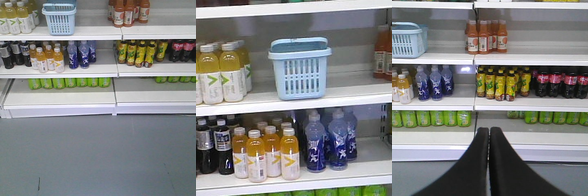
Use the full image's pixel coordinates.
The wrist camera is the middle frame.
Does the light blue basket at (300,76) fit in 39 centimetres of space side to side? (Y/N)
Y
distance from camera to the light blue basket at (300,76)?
1118 millimetres.
